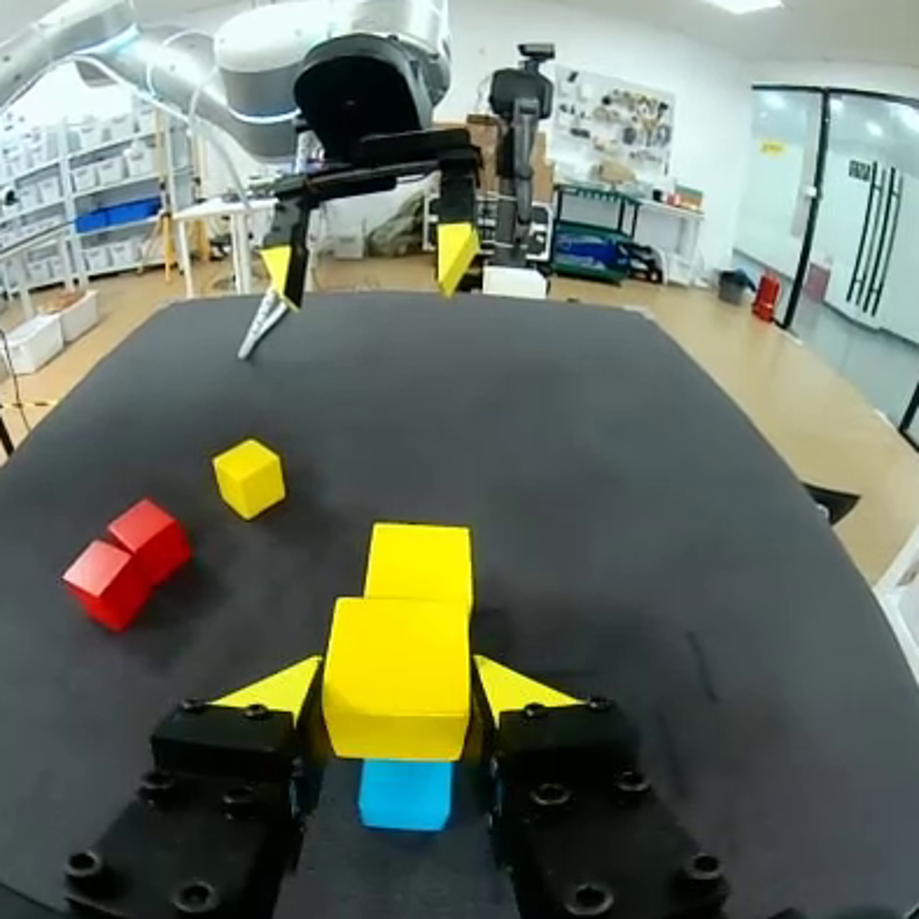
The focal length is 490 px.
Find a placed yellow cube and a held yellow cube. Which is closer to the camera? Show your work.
Placed yellow cube: at (418, 563), depth ≈ 14.3 cm
Held yellow cube: at (395, 677), depth ≈ 9.5 cm
Depths: 9.5 < 14.3
Closer to the camera: held yellow cube
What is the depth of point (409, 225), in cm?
367.0
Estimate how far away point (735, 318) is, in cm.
323.2
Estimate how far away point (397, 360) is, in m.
0.45
